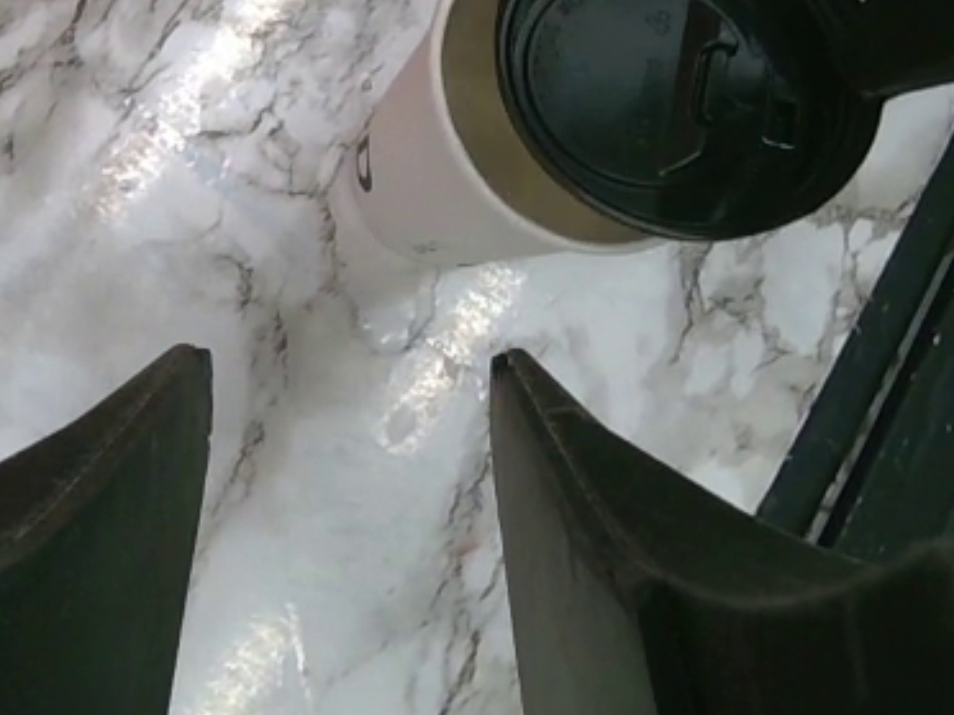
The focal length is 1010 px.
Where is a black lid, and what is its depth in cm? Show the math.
Location: (673, 19)
Endpoints: (504, 93), (845, 33)
Size in pixels = sqrt((845 - 504)**2 + (93 - 33)**2) = 346 px
Actual size ~ 8.2 cm
Distance = focal length * actual size / size in pixels = 1010 * 8.2 / 346 = 23.9 cm
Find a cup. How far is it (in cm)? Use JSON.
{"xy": [444, 183], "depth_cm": 25.6}
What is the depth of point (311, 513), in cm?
32.2
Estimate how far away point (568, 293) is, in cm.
36.6
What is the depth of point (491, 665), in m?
0.333
